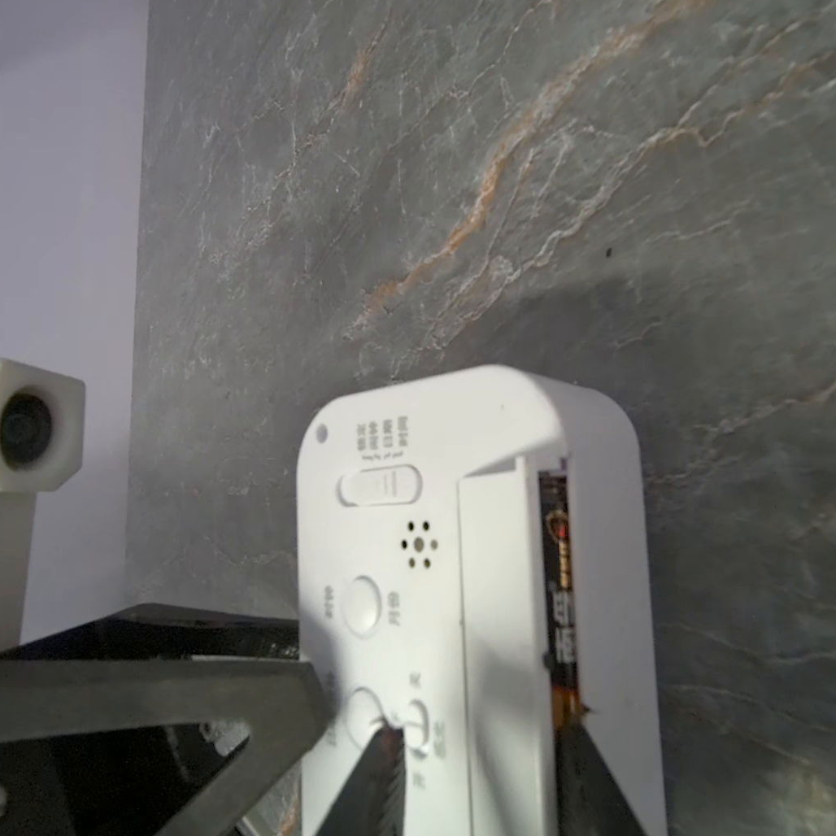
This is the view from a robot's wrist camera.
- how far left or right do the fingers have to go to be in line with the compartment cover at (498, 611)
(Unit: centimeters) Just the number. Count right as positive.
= +0.3
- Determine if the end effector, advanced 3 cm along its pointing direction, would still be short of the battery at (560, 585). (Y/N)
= N
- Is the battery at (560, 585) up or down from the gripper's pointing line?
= up
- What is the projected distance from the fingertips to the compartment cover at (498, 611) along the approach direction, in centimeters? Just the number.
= 1.7
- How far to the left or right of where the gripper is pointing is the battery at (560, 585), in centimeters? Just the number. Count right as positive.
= +1.5
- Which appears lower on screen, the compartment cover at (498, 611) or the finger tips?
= the finger tips
